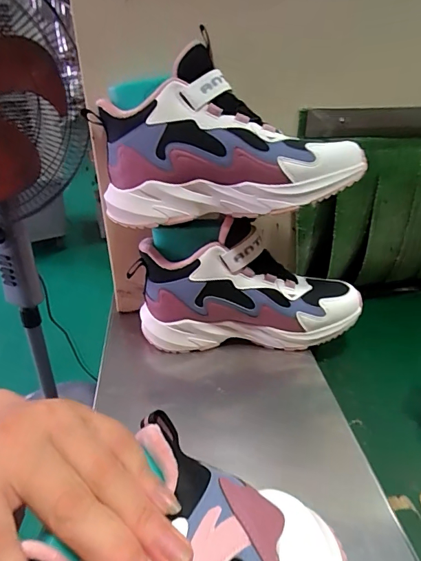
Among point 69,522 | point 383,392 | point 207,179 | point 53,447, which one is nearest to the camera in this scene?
point 69,522

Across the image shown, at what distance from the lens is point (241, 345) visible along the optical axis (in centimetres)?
47.1

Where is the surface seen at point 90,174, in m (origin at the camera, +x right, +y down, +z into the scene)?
(-0.722, -0.635, 2.464)

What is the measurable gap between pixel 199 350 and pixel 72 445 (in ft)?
0.930

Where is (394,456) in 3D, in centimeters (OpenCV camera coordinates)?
(17.0, 16.3, 37.8)

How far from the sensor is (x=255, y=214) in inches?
14.98

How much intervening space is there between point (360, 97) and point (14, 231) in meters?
0.780

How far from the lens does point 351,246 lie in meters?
0.527

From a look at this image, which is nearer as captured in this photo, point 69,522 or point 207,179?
point 69,522

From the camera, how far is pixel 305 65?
35.0 cm

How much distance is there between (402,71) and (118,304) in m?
0.403

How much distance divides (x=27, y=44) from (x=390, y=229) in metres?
0.675

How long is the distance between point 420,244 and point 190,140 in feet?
1.150

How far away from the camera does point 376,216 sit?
514 mm

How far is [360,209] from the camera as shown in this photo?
50.3cm

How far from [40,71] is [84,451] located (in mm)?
752

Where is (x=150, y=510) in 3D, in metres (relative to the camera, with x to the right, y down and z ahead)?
(-0.026, 0.101, 0.179)

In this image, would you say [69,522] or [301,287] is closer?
[69,522]

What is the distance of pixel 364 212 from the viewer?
1.666 feet

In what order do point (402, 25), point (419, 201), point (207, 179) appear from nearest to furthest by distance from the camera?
point (402, 25)
point (207, 179)
point (419, 201)

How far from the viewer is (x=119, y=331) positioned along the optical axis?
0.522 meters

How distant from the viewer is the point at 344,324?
1.501 ft

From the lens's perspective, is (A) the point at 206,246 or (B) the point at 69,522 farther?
(A) the point at 206,246
